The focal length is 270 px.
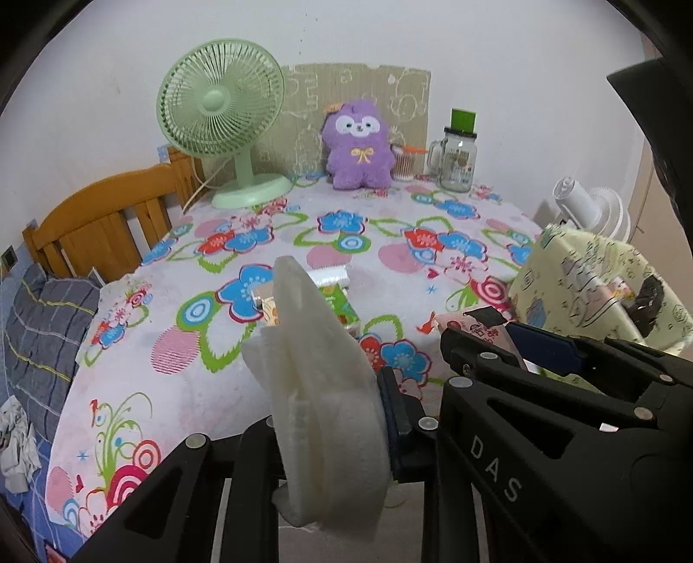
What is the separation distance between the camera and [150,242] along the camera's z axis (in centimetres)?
60.7

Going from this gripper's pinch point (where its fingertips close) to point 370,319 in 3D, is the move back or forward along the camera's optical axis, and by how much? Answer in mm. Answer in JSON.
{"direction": "forward", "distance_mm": 109}

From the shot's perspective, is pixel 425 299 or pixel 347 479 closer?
pixel 347 479

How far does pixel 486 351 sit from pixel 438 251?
0.819 feet

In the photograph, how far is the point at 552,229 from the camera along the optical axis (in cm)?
17.4

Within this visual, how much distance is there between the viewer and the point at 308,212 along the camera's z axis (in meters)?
0.416

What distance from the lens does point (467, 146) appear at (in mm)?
444

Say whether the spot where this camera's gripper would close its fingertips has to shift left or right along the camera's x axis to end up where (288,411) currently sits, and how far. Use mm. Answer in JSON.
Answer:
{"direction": "left", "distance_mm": 17}

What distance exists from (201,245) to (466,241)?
0.387m

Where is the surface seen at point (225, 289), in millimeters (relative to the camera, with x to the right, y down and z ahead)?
(-136, -14, 271)

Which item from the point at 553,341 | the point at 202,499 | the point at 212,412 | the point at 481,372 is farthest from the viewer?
the point at 212,412

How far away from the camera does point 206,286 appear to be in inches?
10.82

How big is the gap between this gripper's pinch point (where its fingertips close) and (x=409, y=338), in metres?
0.106

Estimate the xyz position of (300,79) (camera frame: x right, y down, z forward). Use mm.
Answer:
(-110, -499, 434)

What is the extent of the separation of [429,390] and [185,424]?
18.6cm

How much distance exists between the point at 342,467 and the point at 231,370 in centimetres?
16.3

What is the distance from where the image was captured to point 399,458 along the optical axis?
0.066m

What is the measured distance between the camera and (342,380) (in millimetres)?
78

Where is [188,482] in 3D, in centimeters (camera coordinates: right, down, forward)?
(-4.1, 4.6, 4.7)

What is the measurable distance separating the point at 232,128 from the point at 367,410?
0.437 meters

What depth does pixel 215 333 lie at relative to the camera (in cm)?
22.5

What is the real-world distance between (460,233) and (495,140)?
1.492 feet

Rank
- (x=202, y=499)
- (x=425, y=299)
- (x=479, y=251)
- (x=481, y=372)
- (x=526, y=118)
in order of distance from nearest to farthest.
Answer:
(x=202, y=499), (x=481, y=372), (x=425, y=299), (x=479, y=251), (x=526, y=118)

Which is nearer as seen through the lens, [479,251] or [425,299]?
[425,299]

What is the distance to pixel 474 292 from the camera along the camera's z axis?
268 millimetres

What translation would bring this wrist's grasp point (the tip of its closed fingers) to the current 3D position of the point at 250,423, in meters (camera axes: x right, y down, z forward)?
(-0.069, 0.050, 0.034)

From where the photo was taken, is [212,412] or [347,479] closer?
[347,479]
